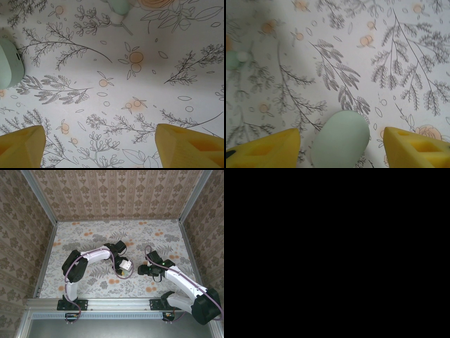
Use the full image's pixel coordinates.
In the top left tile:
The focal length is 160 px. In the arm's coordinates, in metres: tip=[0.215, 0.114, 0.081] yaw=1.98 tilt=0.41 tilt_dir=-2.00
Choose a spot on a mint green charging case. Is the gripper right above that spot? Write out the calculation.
Mint green charging case: at (0, 63)
Going straight down, the gripper lands at: (118, 97)
Gap right in the image ≈ -0.123 m
Gap up in the image ≈ 0.038 m
Image right, in the arm's axes = (cos(yaw), sin(yaw)) = (cos(1.98), sin(1.98)) = (-0.398, 0.917)
Image up, in the arm's axes = (-sin(yaw), cos(yaw)) = (-0.917, -0.398)
Move = gap right × image right + gap up × image up = -0.123 × (-0.398, 0.917) + 0.038 × (-0.917, -0.398) = (0.014, -0.128) m
Target = tip + move = (0.215, 0.114) + (0.014, -0.128) = (0.229, -0.014) m
Length of the move = √(0.014² + (-0.128)²) = 0.129 m
Lined up (within 0.02 m)? 0.129 ≥ 0.02, so no
